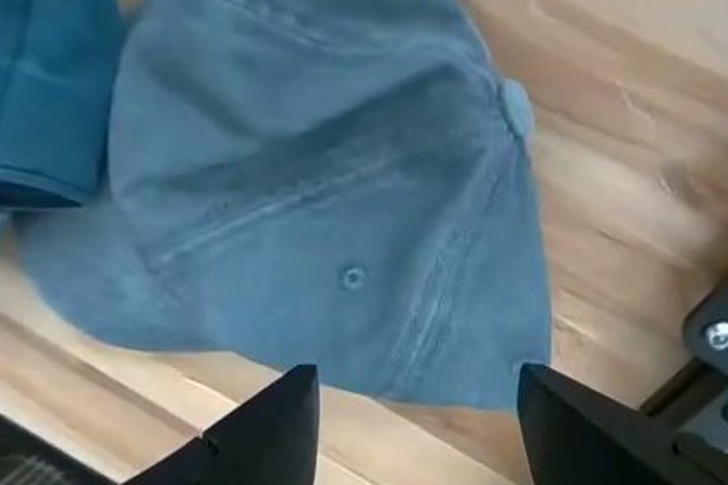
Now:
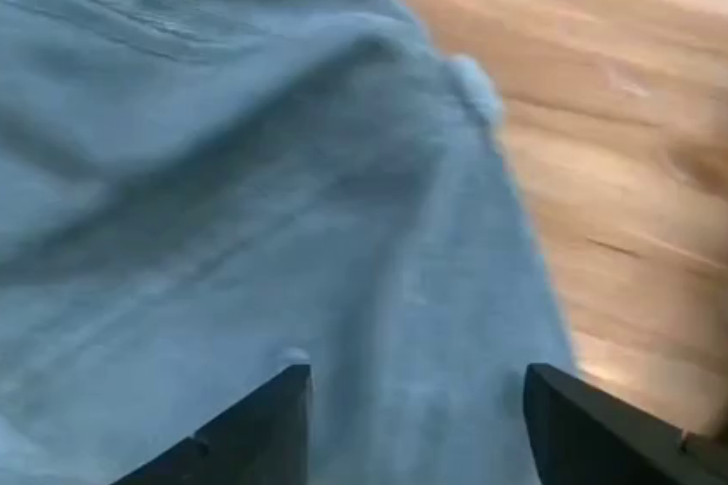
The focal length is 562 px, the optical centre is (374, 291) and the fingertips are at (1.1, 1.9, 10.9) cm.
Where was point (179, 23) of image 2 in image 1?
[320, 33]
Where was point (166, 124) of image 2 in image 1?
[300, 108]
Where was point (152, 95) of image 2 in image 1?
[295, 84]
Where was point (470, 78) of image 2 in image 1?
[514, 101]
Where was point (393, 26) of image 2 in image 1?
[464, 52]
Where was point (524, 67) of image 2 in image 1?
[562, 89]
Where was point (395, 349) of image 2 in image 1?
[424, 280]
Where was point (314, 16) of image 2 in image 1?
[412, 36]
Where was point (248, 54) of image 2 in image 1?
[363, 62]
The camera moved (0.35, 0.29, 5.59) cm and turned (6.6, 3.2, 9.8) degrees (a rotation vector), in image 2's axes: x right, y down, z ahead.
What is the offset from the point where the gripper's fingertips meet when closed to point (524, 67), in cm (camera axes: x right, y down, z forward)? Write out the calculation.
Same point in image 1: (562, 89)
Lens distortion: small
Without the rotation = (562, 89) rotated by (-6.6, -3.2, -9.8) degrees = (492, 137)
Parallax in y = 137 - 67 = 70 px
Pixels from centre = 137 - 291 = -154 px
Depth = (focal length * move down - pixels from centre * move ahead) / parallax = (562 * 0.29 - (-154) * 5.59) / 70 = (162.98 - (-860.86)) / 70 = 1023.84 / 70 = 14.6 cm
Right of the camera = (x - centre x) * depth / focal length = (524 - 374) * 14.6 / 562 = 3.9 cm
Down from the camera = (y - centre y) * depth / focal length = (67 - 291) * 14.6 / 562 = -5.8 cm
Offset = (right, down, depth) - fingertips = (3.9, -5.8, 14.6) - (1.1, 1.9, 10.9) = (2.8, -7.7, 3.7) cm
Would closing now pinch that exact spot? no
